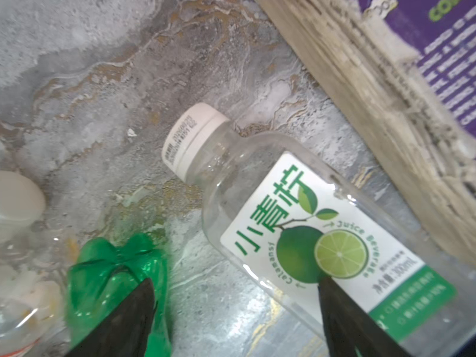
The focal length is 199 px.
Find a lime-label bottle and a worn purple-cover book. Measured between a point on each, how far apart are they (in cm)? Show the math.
Lime-label bottle: pixel (319, 241), depth ≈ 9.1 cm
Worn purple-cover book: pixel (397, 123), depth ≈ 9.5 cm
Gap in the image plane ≈ 6.4 cm
Depth gap = 9.5 - 9.1 = 0.4 cm
Straight-line distance = √(gap in the image plane² + depth gap²) = √(6.4² + 0.4²) = 6.4 cm
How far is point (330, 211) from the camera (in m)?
0.09
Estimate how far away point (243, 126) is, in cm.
13.2
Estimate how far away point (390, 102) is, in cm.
9.3
